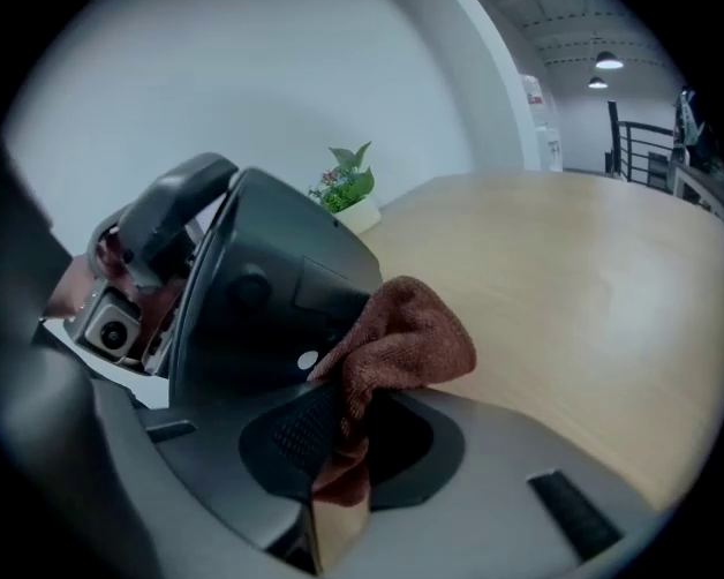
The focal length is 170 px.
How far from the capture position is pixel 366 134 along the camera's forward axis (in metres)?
0.502

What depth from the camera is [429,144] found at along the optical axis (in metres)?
0.630

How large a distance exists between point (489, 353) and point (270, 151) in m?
0.662

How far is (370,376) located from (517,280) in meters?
0.193

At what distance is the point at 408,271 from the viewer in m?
0.258

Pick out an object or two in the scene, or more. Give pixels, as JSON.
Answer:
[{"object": "brown cloth", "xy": [400, 338]}]

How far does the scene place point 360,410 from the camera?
8.6 centimetres

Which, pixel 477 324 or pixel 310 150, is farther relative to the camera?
pixel 310 150

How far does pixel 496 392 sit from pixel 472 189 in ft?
1.655

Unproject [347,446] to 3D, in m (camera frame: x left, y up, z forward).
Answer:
(0.009, -0.102, 0.090)

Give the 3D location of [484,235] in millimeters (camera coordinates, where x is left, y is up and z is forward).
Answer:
(-196, 85, 239)

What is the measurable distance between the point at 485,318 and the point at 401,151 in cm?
73.4

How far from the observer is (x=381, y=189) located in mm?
608

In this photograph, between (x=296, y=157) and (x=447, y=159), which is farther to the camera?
(x=447, y=159)

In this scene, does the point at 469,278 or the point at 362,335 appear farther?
the point at 469,278

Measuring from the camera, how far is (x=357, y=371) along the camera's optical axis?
0.287 feet

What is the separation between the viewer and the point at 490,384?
0.108m

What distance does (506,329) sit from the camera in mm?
131
